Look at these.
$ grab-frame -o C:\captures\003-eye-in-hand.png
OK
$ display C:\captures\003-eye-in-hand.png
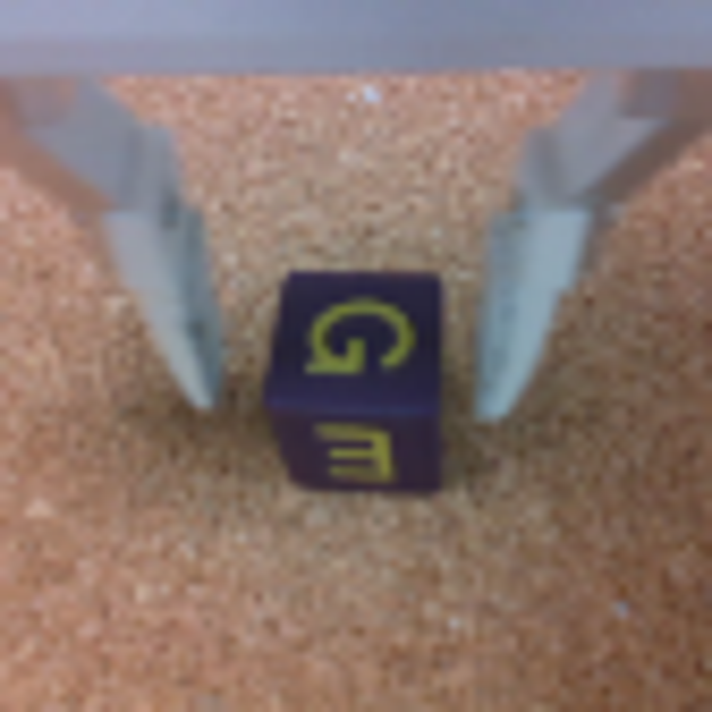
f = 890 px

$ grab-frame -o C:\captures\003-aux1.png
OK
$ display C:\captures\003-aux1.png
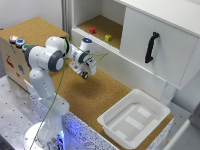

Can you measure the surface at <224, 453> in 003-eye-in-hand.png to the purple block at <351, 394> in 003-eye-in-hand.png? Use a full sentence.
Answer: distance from the surface at <224, 453> in 003-eye-in-hand.png to the purple block at <351, 394> in 003-eye-in-hand.png is roughly 49mm
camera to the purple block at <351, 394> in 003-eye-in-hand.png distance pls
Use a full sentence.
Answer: The purple block at <351, 394> in 003-eye-in-hand.png has a depth from the camera of 165mm.
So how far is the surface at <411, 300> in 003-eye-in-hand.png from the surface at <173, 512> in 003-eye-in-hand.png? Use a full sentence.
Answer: The Euclidean distance from the surface at <411, 300> in 003-eye-in-hand.png to the surface at <173, 512> in 003-eye-in-hand.png measures 70mm.
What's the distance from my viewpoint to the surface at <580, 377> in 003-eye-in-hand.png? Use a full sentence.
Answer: The distance from the camera to the surface at <580, 377> in 003-eye-in-hand.png is 204mm.
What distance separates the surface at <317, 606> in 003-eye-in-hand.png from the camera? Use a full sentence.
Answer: The distance between the lens and the surface at <317, 606> in 003-eye-in-hand.png is 180mm.
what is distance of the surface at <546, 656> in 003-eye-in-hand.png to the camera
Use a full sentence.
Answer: The image puts the surface at <546, 656> in 003-eye-in-hand.png at a depth of 170mm.
